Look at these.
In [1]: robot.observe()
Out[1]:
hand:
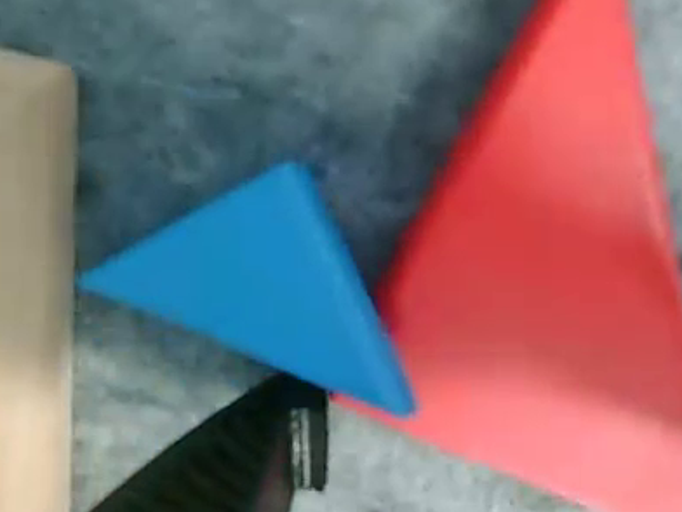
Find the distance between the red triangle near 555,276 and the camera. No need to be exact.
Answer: About 4 inches.
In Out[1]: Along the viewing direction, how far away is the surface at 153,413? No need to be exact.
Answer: Around 5 inches.
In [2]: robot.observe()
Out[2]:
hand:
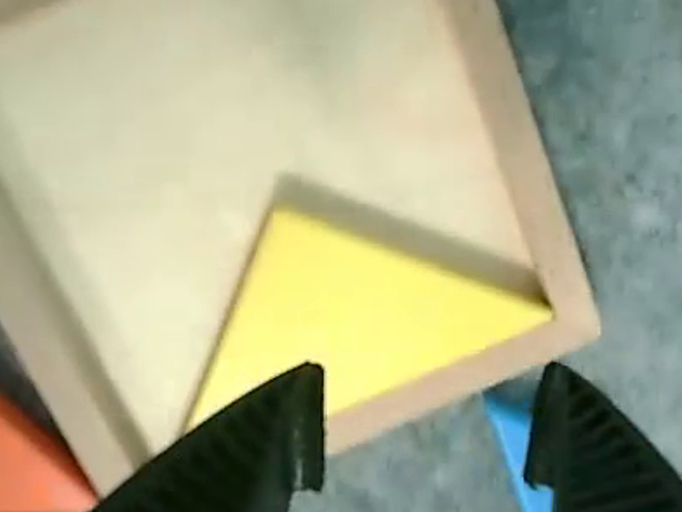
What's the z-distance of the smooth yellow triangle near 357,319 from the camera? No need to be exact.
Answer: I'd say 7 inches.
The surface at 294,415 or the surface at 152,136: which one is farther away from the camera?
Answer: I think the surface at 152,136.
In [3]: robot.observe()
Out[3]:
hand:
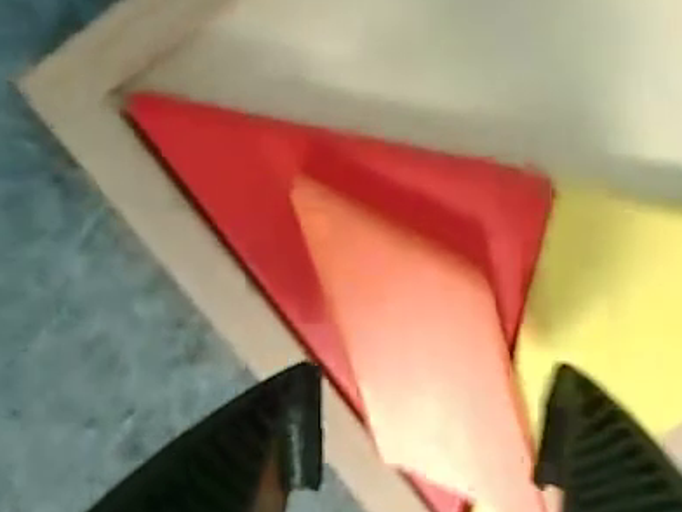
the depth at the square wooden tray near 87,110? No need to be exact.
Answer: About 5 inches from the camera.
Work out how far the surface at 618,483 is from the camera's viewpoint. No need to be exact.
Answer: I'd estimate 4 inches.
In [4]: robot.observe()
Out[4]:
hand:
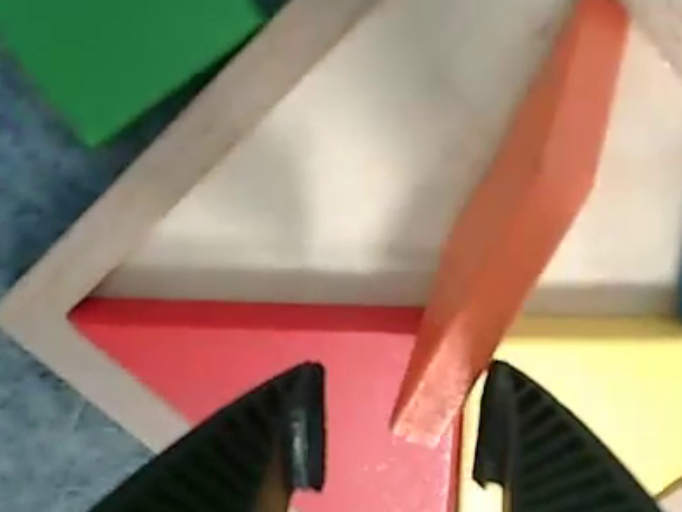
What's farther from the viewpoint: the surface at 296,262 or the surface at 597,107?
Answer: The surface at 296,262, I'd say.
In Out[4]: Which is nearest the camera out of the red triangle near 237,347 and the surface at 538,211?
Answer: The surface at 538,211, by the look of it.
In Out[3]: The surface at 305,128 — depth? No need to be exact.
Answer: It's roughly 5 inches from the lens.
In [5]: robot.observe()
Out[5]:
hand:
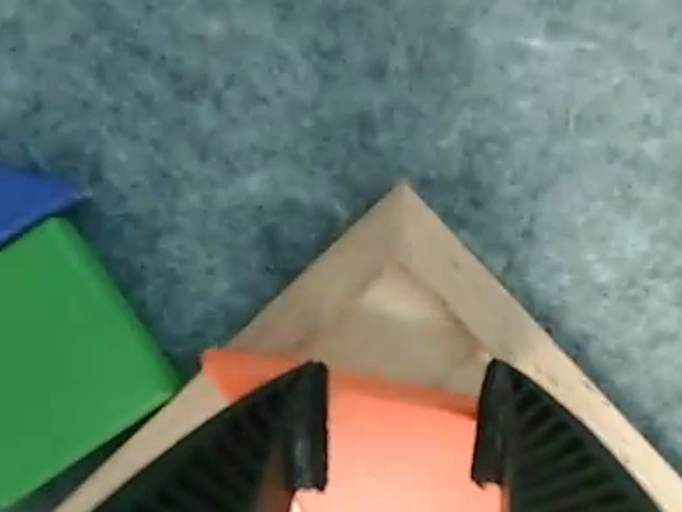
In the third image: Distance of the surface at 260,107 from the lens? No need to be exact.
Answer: About 5 inches from the camera.
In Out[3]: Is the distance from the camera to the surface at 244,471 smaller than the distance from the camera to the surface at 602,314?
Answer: Yes
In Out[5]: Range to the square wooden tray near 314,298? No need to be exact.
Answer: 5 inches from the camera.
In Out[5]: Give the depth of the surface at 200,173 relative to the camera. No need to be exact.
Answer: The camera is 5 inches from the surface at 200,173.
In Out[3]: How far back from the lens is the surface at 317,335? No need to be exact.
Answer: It's 5 inches away.
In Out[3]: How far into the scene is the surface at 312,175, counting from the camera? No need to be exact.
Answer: 5 inches, roughly.
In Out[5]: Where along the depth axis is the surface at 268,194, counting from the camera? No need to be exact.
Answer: 5 inches or so.
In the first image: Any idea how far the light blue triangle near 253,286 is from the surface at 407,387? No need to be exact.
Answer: Looks like 1 inch.
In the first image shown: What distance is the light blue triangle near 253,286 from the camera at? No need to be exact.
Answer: Maybe 4 inches.
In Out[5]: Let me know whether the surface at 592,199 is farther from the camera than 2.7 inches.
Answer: Yes
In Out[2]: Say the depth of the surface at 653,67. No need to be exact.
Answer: Maybe 7 inches.
